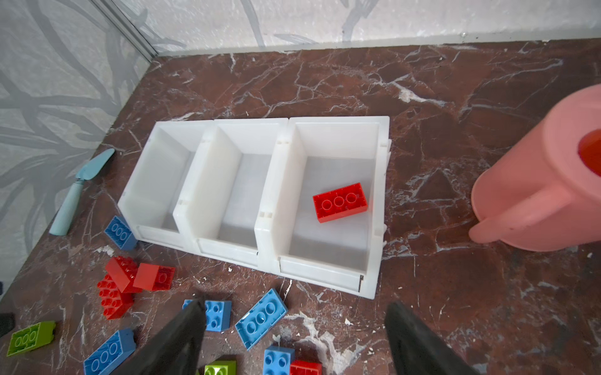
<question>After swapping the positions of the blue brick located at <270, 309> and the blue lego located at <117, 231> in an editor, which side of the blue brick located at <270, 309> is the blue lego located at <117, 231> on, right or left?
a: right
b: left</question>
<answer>a</answer>
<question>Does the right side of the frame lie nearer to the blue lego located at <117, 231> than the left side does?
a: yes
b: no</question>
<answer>b</answer>
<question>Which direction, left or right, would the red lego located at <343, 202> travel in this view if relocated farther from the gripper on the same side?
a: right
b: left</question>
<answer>a</answer>
